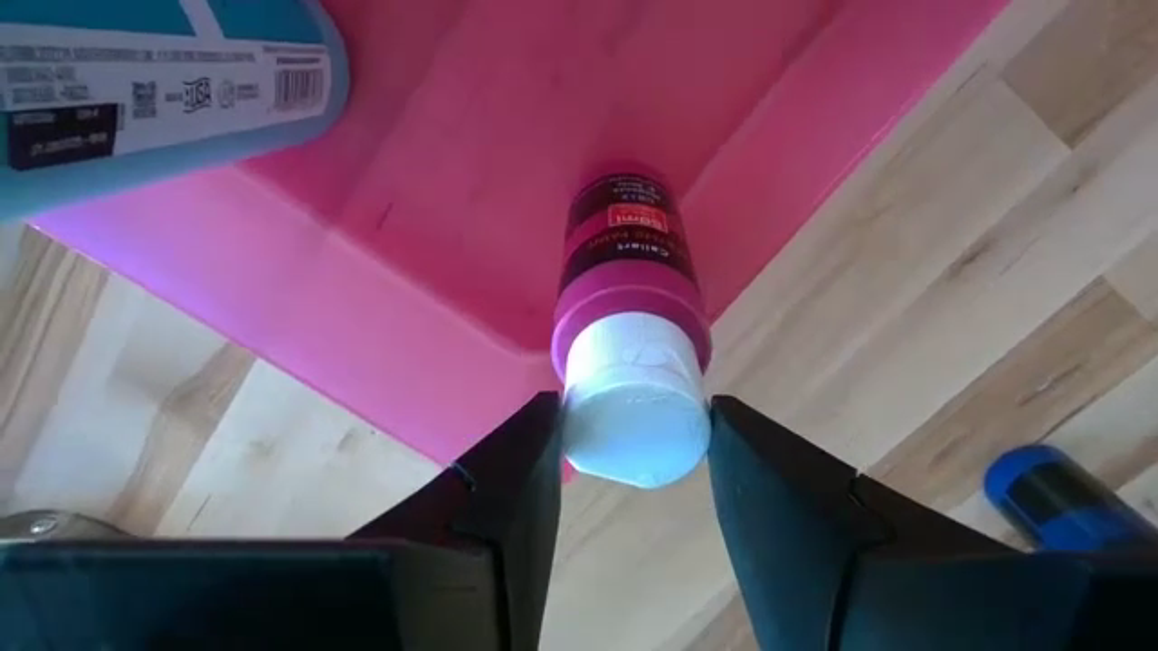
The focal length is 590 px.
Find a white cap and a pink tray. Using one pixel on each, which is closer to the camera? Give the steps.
White cap: pixel (637, 427), depth ≈ 10.1 cm
Pink tray: pixel (359, 250), depth ≈ 20.4 cm
Compare the depths: 10.1 < 20.4
Answer: white cap
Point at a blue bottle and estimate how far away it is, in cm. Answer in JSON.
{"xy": [158, 89], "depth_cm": 9.7}
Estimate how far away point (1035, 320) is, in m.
0.210
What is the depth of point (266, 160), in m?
0.193
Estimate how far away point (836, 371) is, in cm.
22.0
